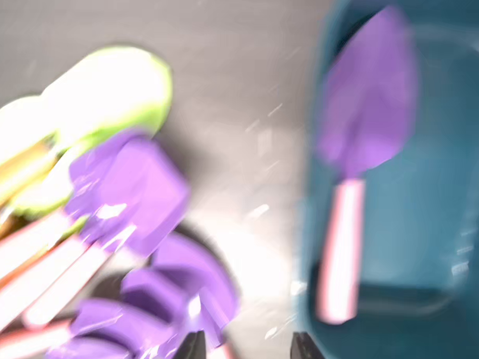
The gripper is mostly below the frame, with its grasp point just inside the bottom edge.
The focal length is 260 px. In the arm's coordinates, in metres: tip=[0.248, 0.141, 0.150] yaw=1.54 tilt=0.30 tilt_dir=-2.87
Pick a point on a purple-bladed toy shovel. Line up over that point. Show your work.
Purple-bladed toy shovel: at (372, 78)
Going straight down, the gripper lands at: (269, 227)
Offset right in the picture ≈ 0.068 m
Offset up in the picture ≈ 0.108 m
Picture right, in the arm's axes = (cos(yaw), sin(yaw)) = (cos(1.54), sin(1.54)) = (0.031, 1.000)
Picture up, in the arm's axes = (-sin(yaw), cos(yaw)) = (-1.000, 0.031)
Move = offset right × picture right + offset up × picture up = 0.068 × (0.031, 1.000) + 0.108 × (-1.000, 0.031) = (-0.106, 0.071) m
Goal = tip + move = (0.248, 0.141) + (-0.106, 0.071) = (0.142, 0.212) m
Distance to move = √((-0.106)² + 0.071²) = 0.128 m
Lined up before the move (within 0.02 m)? 0.128 ≥ 0.02, so no
